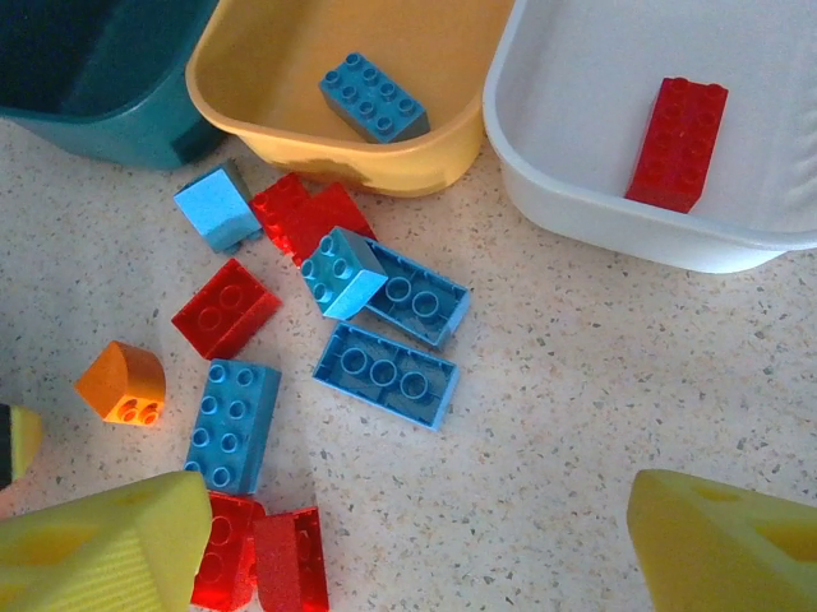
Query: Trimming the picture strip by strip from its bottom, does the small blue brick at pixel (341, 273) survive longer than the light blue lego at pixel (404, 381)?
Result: yes
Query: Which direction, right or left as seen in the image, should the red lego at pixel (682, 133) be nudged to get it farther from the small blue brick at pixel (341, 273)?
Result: right
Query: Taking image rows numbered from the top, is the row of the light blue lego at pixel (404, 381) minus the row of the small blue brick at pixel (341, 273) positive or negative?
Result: positive
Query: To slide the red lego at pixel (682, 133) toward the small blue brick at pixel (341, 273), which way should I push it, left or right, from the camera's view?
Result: left
